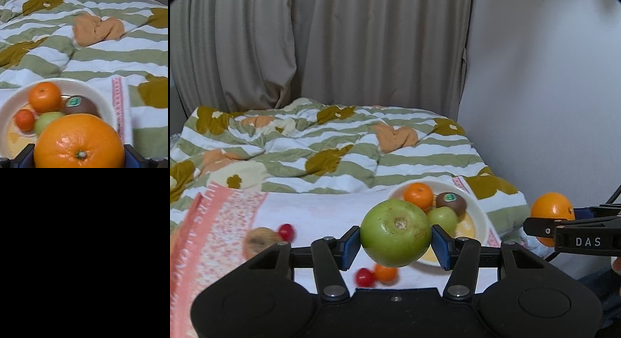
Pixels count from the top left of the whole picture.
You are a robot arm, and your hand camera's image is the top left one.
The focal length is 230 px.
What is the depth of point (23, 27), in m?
1.002
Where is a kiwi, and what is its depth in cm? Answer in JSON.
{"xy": [81, 105], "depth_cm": 35.4}
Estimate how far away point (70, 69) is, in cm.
80.2
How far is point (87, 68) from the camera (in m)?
0.799
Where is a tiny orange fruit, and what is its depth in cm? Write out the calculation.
Position in the image: (24, 119)
Edge pixels: (18, 128), (33, 112)
Apparent span = sqrt((33 - 18)^2 + (128 - 112)^2) = 22 px
True span ≈ 3.6 cm
Distance = focal length * true span / apparent span = 230 * 3.6 / 22 = 37.6 cm
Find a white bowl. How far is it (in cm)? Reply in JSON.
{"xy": [1, 117], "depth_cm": 37.4}
